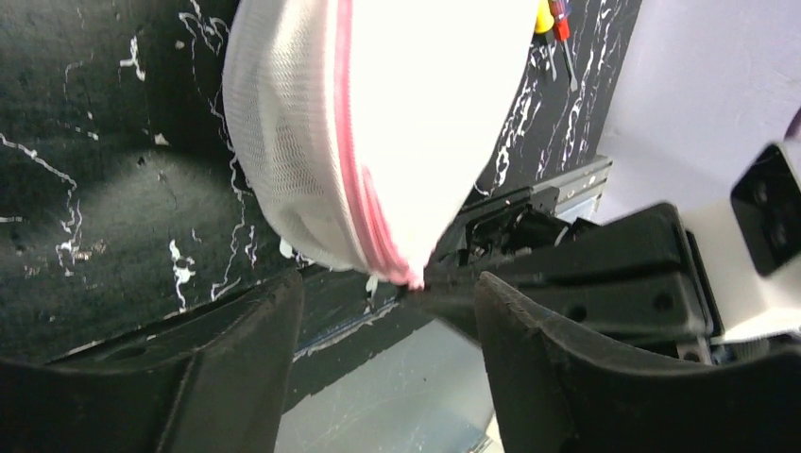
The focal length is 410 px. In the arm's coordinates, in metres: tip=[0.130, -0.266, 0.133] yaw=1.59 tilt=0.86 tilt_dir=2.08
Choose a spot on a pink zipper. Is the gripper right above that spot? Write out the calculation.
Pink zipper: pixel (387, 263)
Where the gripper would land: (336, 249)
Offset right in the image ≈ 0.015 m
Offset up in the image ≈ -0.007 m
Image right, in the arm's axes = (cos(yaw), sin(yaw)) = (cos(1.59), sin(1.59)) = (-0.019, 1.000)
Image up, in the arm's axes = (-sin(yaw), cos(yaw)) = (-1.000, -0.019)
Move = offset right × image right + offset up × image up = 0.015 × (-0.019, 1.000) + (-0.007) × (-1.000, -0.019) = (0.007, 0.015) m
Target = tip + move = (0.130, -0.266) + (0.007, 0.015) = (0.137, -0.251) m
Length of the move = √(0.007² + 0.015²) = 0.017 m
Lined up (within 0.02 m)? 0.017 < 0.02, so yes
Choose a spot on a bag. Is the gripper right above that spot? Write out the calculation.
Bag: pixel (329, 155)
Where the gripper would land: (336, 249)
Offset right in the image ≈ -0.004 m
Offset up in the image ≈ 0.042 m
Image right, in the arm's axes = (cos(yaw), sin(yaw)) = (cos(1.59), sin(1.59)) = (-0.019, 1.000)
Image up, in the arm's axes = (-sin(yaw), cos(yaw)) = (-1.000, -0.019)
Move = offset right × image right + offset up × image up = -0.004 × (-0.019, 1.000) + 0.042 × (-1.000, -0.019) = (-0.042, -0.005) m
Target = tip + move = (0.130, -0.266) + (-0.042, -0.005) = (0.088, -0.271) m
Length of the move = √((-0.042)² + (-0.005)²) = 0.042 m
Lined up (within 0.02 m)? 0.042 ≥ 0.02, so no
